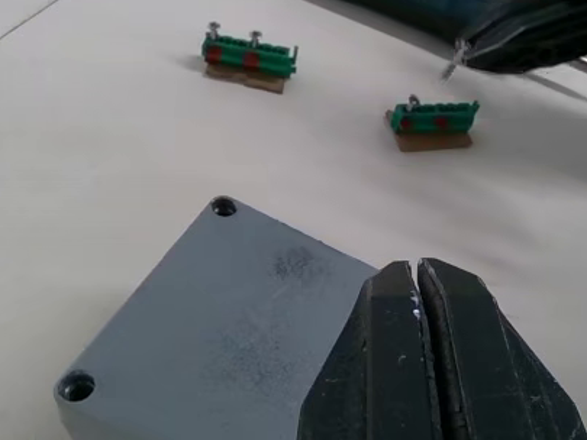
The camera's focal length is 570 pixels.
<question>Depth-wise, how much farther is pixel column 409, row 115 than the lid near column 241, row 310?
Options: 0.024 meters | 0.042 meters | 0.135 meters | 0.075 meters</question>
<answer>0.135 meters</answer>
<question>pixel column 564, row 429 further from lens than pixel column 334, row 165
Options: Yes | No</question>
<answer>No</answer>
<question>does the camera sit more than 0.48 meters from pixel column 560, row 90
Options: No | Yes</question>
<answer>No</answer>
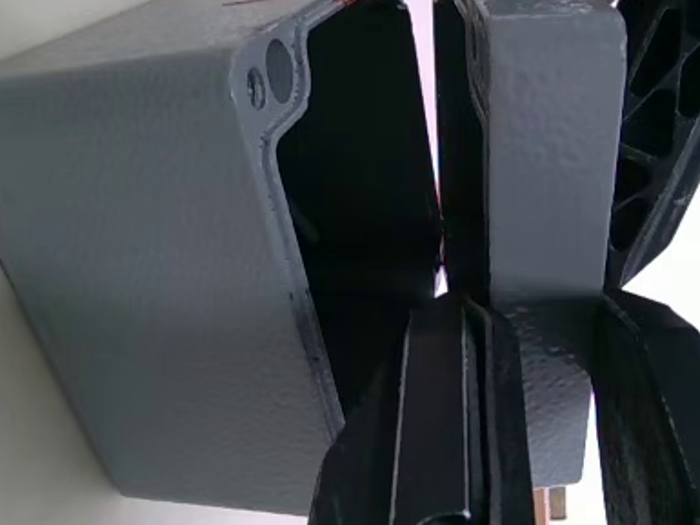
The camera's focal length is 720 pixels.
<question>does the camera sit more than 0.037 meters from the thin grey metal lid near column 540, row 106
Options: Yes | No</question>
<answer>Yes</answer>
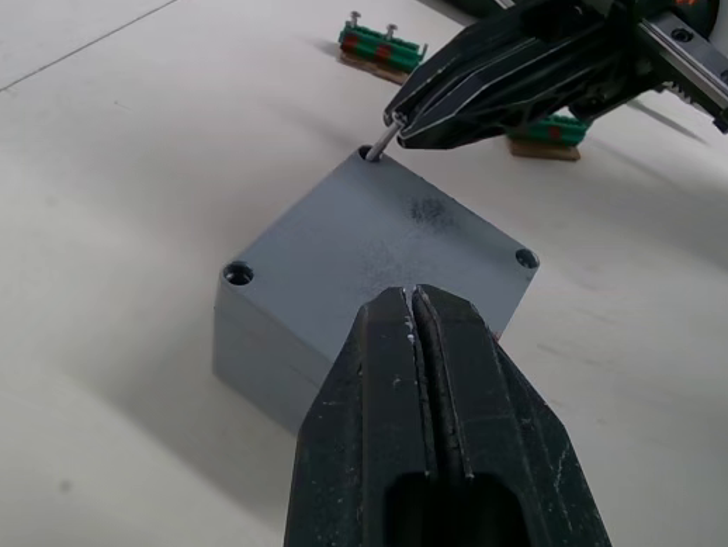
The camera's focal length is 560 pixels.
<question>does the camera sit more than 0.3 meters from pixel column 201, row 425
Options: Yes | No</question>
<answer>No</answer>
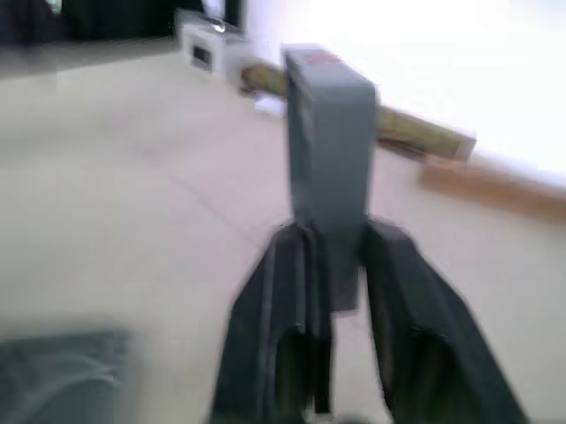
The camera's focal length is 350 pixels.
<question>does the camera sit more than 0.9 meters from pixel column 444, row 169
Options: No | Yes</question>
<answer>No</answer>
